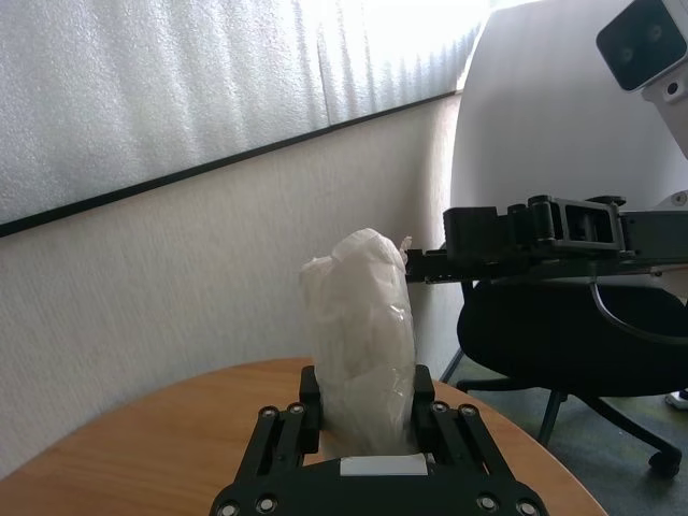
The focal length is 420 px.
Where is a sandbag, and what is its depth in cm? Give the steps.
Position in the image: (367, 324)
Edge pixels: (313, 344), (414, 340)
Apparent span = √((414 - 313)² + (344 - 340)²) = 101 px
Real span ≈ 3.8 cm
Distance from the camera = focal length · real span / apparent span = 420 · 3.8 / 101 = 15.8 cm
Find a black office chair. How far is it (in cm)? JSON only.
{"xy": [560, 332], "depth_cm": 92.1}
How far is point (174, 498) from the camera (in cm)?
37.8
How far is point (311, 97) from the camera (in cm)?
73.2
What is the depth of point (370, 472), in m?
0.111
